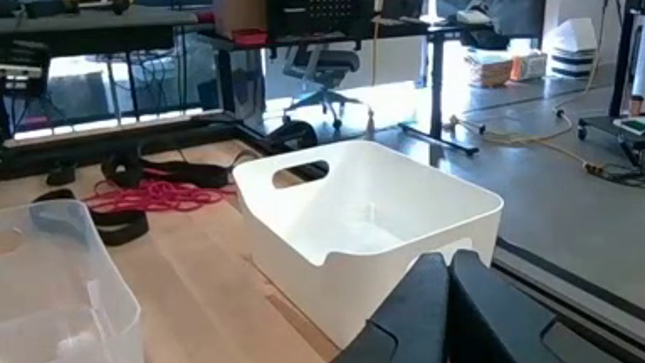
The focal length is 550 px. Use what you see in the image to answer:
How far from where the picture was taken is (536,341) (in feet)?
0.21

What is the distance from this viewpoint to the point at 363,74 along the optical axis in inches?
172.94

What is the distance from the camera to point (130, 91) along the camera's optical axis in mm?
3496

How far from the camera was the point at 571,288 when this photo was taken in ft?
6.34

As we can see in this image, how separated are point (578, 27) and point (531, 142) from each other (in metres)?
2.53

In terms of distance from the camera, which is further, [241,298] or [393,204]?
[393,204]

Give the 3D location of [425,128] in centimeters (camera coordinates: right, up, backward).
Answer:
(74.0, 37.4, -381.5)

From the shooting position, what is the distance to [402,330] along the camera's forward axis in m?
0.07

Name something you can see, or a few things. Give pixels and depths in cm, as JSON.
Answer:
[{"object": "white basket", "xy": [365, 239], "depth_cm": 50.1}]

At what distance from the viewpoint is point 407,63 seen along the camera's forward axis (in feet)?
14.66

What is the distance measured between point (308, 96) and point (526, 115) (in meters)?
1.72

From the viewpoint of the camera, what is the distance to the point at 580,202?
2639 millimetres

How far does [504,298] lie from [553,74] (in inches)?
235.19

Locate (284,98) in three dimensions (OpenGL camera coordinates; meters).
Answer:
(-0.271, 0.634, -4.259)

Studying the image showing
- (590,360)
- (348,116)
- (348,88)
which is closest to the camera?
(590,360)

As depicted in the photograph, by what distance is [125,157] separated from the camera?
0.72 metres

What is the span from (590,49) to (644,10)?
8.502 feet

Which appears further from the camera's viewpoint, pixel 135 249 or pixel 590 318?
pixel 135 249
